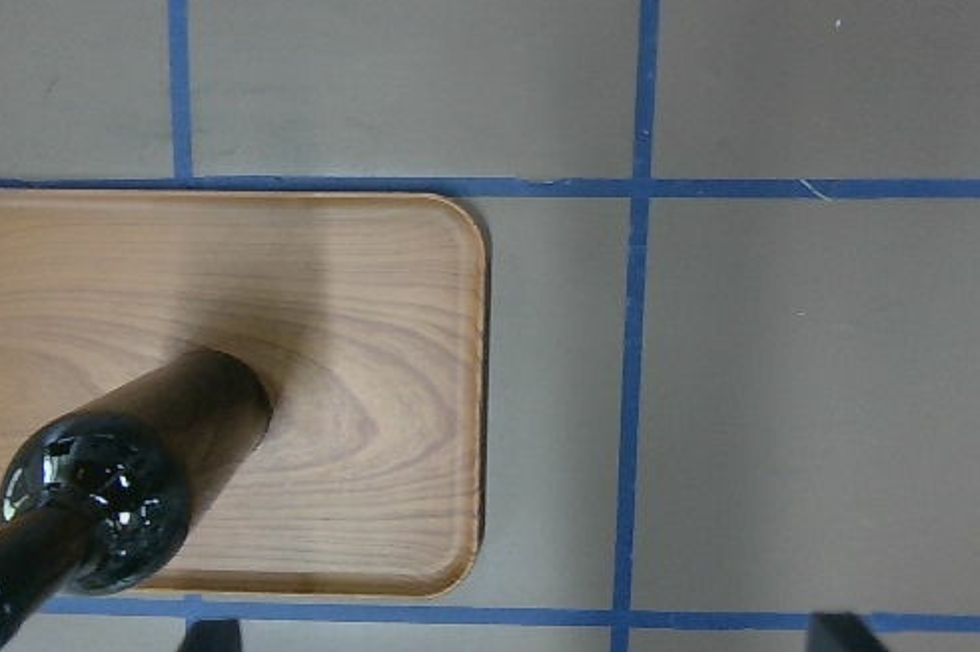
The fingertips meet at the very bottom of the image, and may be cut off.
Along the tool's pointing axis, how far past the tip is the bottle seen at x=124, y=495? That'd be 17.6 cm.
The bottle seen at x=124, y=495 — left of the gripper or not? Yes
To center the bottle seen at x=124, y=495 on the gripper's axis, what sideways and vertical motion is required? Move the gripper 13.2 cm to the left and 3.1 cm down.
